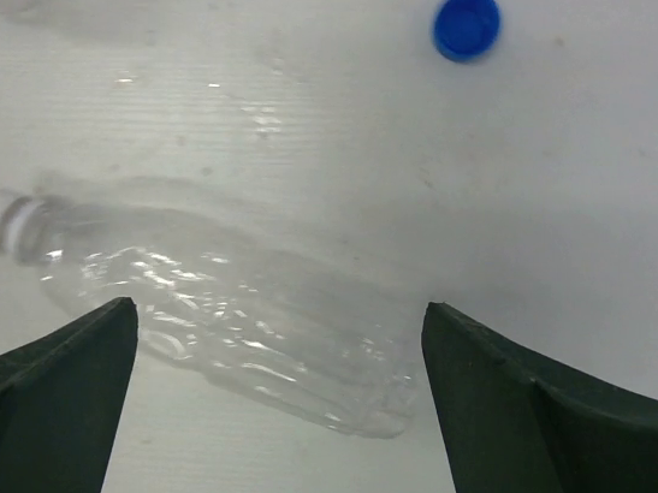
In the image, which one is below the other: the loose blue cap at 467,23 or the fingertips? The fingertips
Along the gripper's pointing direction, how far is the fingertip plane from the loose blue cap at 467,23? About 6.0 inches
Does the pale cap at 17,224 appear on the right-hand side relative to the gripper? No
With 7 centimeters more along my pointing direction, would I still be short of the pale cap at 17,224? Yes
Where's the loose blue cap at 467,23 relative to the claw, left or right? Right
